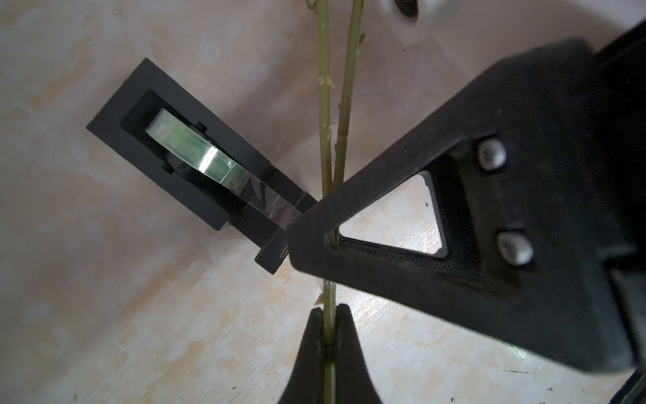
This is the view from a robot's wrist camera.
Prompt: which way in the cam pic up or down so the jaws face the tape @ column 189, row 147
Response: up

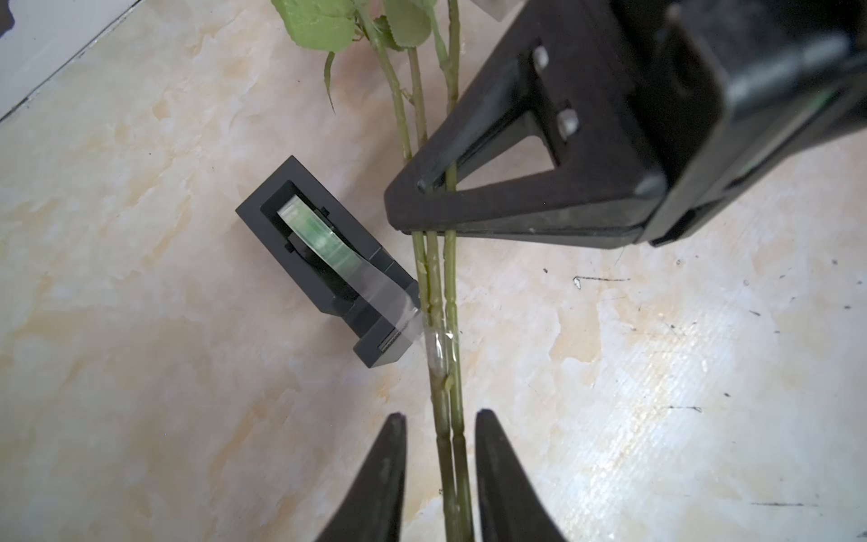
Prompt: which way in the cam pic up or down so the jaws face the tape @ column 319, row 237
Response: up

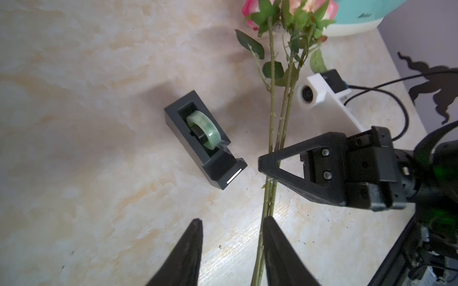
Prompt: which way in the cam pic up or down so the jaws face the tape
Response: up

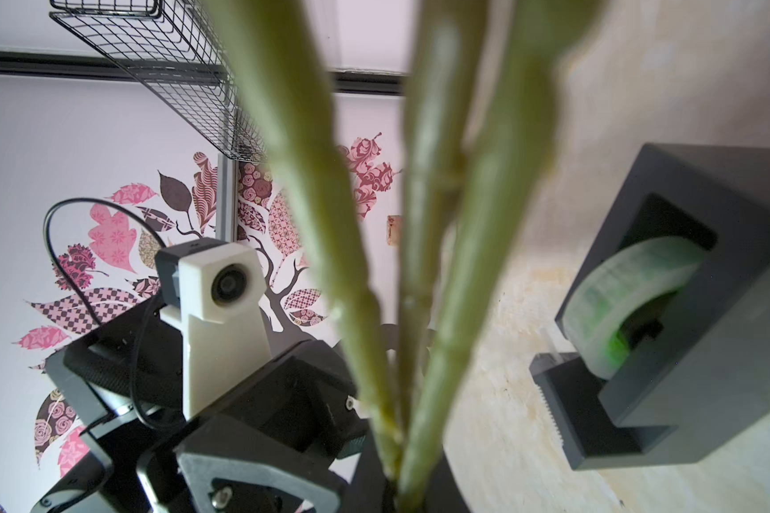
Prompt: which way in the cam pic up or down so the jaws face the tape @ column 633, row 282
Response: up

